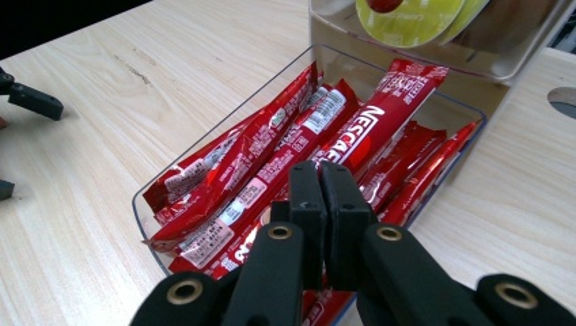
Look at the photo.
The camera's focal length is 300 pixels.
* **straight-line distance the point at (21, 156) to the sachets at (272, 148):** 25.9 cm
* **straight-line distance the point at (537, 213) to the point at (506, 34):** 14.5 cm
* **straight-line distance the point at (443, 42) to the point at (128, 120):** 27.9 cm
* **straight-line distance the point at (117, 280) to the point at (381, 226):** 19.5 cm
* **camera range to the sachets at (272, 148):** 17.4 cm
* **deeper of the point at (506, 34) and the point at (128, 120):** the point at (128, 120)
